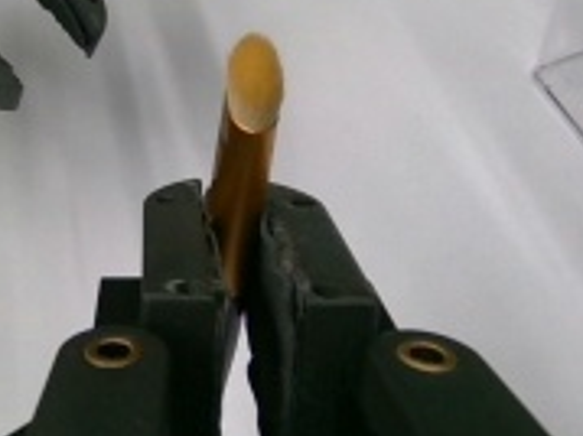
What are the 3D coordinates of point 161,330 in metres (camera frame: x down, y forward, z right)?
(0.012, 0.074, -0.014)

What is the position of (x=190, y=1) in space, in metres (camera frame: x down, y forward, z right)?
(-0.111, 0.355, -0.051)

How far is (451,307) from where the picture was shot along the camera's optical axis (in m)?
0.262

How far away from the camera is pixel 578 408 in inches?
9.56

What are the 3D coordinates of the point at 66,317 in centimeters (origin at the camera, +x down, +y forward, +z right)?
(3.9, 26.8, -8.7)

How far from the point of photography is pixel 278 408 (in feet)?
0.263

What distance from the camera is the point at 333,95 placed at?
1.039 ft

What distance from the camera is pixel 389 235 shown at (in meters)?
0.278

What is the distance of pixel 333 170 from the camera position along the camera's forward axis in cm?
29.6

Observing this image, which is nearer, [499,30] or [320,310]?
[320,310]

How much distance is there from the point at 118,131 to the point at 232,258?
0.234 m

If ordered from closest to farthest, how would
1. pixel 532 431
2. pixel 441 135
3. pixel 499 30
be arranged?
pixel 532 431, pixel 441 135, pixel 499 30

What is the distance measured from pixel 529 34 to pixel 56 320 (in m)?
0.235

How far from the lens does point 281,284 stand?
3.25 inches

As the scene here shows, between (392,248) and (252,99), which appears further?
(392,248)

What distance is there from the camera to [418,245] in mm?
276

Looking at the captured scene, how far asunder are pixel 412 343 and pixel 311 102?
250mm

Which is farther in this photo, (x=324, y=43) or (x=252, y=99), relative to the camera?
(x=324, y=43)

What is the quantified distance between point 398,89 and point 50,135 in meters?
0.157

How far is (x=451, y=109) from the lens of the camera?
1.013 ft

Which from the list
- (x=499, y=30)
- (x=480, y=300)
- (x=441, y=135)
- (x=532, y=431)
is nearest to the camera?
(x=532, y=431)

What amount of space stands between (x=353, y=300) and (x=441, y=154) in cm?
23.0
